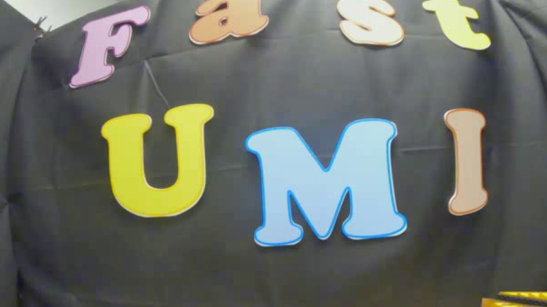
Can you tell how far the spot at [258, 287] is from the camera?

roughly 696 mm

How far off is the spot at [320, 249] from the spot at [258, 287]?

roughly 209 mm

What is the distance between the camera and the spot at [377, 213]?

roughly 673 mm

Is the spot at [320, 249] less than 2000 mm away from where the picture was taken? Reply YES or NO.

YES

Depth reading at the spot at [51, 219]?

roughly 708 mm

